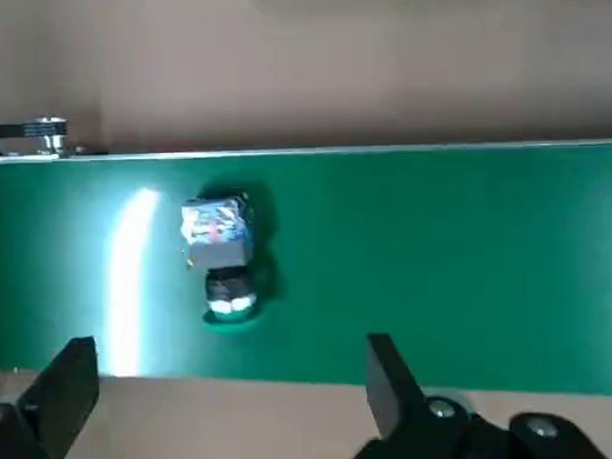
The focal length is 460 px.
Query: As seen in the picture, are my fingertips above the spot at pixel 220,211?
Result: no
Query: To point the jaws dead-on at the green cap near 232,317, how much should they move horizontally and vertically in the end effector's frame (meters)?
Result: 0.009 m to the left, then 0.044 m down
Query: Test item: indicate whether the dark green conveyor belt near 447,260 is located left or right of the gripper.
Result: right
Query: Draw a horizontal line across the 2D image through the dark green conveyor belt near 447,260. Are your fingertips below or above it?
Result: below
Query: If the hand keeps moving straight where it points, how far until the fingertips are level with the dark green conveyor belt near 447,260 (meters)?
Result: about 0.112 m
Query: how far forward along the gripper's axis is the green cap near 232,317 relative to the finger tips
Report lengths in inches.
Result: about 4.7 in
